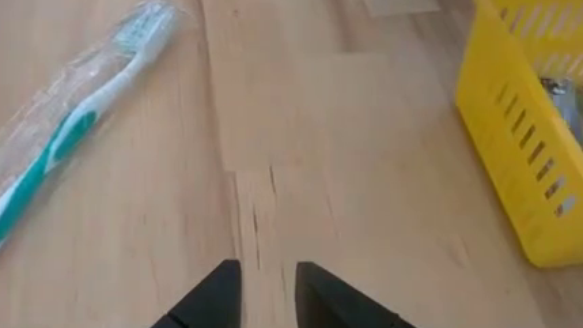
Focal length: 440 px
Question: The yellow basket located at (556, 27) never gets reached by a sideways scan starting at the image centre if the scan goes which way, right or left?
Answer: Left.

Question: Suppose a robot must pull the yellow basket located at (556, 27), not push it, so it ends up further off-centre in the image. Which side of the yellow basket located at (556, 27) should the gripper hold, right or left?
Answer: Right.

